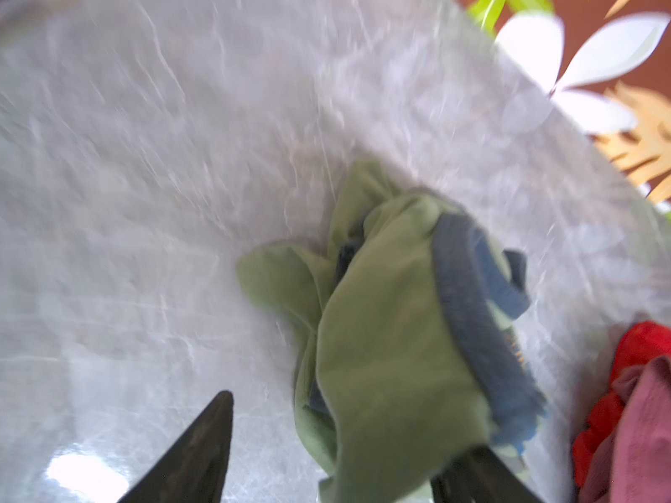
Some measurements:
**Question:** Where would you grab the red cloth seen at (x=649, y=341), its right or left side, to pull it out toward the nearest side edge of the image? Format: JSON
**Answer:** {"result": "right"}

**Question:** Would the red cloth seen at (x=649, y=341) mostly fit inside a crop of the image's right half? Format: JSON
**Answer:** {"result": "yes"}

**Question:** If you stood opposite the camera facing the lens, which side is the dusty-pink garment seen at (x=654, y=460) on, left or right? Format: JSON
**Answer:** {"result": "left"}

